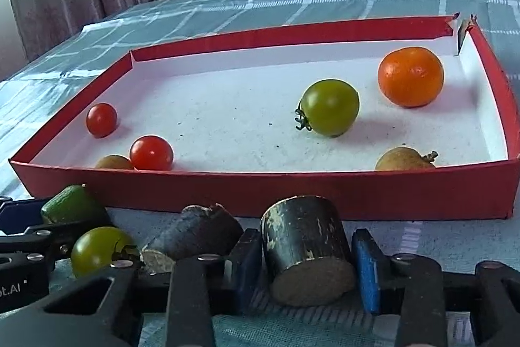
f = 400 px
When a scanner sweeps this picture from top to bottom, does it reach the green tomato at (x=329, y=105) earlier than the dark cut cylinder at (x=305, y=244)?

yes

Is the sign of range_to(the green tomato at (x=329, y=105)) minus range_to(the dark cut cylinder at (x=305, y=244)) positive or negative?

positive

Someone ordered these by distance from the lens, farthest first: the green tomato at (x=329, y=105), then the dark cut cylinder at (x=305, y=244). Is that wrong or correct?

correct

